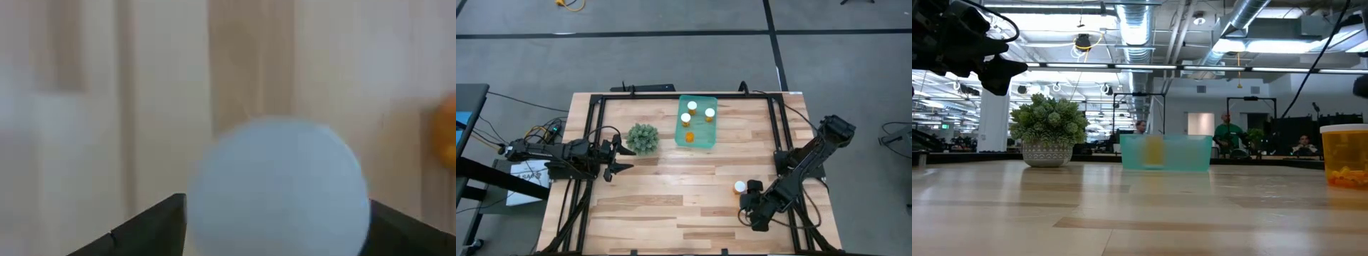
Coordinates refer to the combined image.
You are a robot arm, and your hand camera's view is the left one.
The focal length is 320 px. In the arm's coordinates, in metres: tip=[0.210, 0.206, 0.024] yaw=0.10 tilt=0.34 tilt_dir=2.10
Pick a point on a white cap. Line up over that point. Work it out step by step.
White cap: at (279, 206)
Where the gripper would land: (265, 204)
Offset right in the picture ≈ 0.006 m
Offset up in the picture ≈ 0.005 m
Picture right, in the arm's axes = (cos(yaw), sin(yaw)) = (cos(0.10), sin(0.10)) = (0.995, 0.100)
Picture up, in the arm's axes = (-sin(yaw), cos(yaw)) = (-0.100, 0.995)
Move = offset right × picture right + offset up × picture up = 0.006 × (0.995, 0.100) + 0.005 × (-0.100, 0.995) = (0.005, 0.006) m
Target = tip + move = (0.210, 0.206) + (0.005, 0.006) = (0.215, 0.212) m
Distance to move = √(0.005² + 0.006²) = 0.008 m
Lined up to begin with (within 0.02 m)? 0.008 < 0.02, so yes
